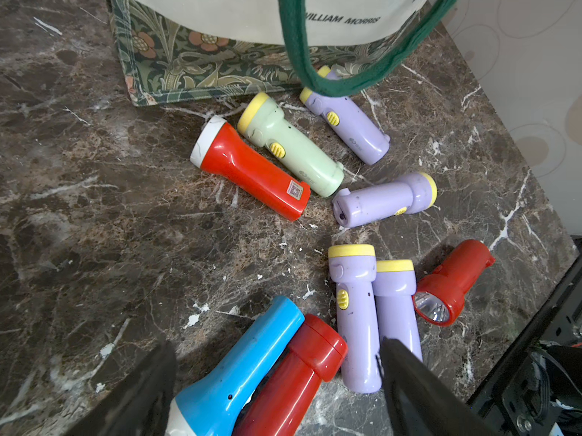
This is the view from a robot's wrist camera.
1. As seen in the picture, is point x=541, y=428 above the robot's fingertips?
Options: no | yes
no
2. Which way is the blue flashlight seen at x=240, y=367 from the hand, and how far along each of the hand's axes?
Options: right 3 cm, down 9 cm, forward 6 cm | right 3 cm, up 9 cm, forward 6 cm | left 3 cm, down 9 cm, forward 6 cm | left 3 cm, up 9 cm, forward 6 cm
left 3 cm, down 9 cm, forward 6 cm
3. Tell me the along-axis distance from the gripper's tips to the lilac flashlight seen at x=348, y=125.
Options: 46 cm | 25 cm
25 cm
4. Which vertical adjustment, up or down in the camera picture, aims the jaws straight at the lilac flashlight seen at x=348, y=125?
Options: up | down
up
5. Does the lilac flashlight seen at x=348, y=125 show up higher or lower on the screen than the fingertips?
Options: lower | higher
higher
